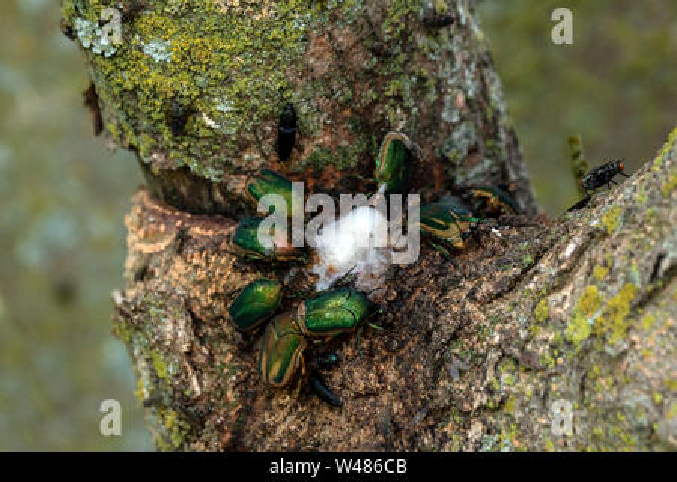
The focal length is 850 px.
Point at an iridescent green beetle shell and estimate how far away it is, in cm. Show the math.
Pixel: (334, 312)
Opposite edges: (298, 323), (373, 303)
Span in the image = √((373 - 298)² + (323 - 303)²) = 78 px
Real span ≈ 1.9 cm
Distance from the camera = focal length · real span / span in the image = 850 · 1.9 / 78 = 20.7 cm
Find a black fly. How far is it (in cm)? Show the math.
Pixel: (602, 175)
Opposite edges: (582, 186), (623, 166)
Span in the image = √((623 - 582)² + (186 - 166)²) = 46 px
Real span ≈ 1.2 cm
Distance from the camera = focal length · real span / span in the image = 850 · 1.2 / 46 = 22.2 cm
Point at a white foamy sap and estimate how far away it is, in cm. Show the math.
Pixel: (354, 249)
Opposite edges: (322, 288), (381, 214)
Span in the image = √((381 - 322)² + (288 - 214)²) = 95 px
Real span ≈ 2.5 cm
Distance from the camera = focal length · real span / span in the image = 850 · 2.5 / 95 = 22.4 cm
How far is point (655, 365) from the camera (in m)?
0.17
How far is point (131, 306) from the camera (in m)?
0.23
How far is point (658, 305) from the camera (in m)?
0.17
